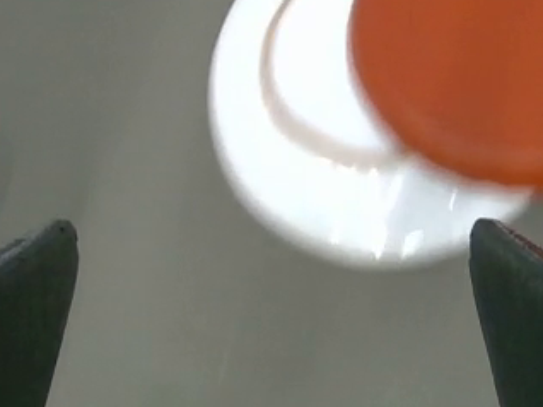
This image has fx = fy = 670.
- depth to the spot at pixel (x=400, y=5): 12.7 inches
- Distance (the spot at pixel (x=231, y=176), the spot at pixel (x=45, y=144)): 5.5 inches
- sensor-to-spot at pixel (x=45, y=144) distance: 17.5 inches
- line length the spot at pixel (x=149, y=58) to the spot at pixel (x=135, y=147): 2.3 inches
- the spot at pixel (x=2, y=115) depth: 18.2 inches
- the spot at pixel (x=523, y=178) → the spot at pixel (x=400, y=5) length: 4.1 inches
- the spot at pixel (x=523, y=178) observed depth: 11.7 inches
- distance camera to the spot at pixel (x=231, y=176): 15.3 inches
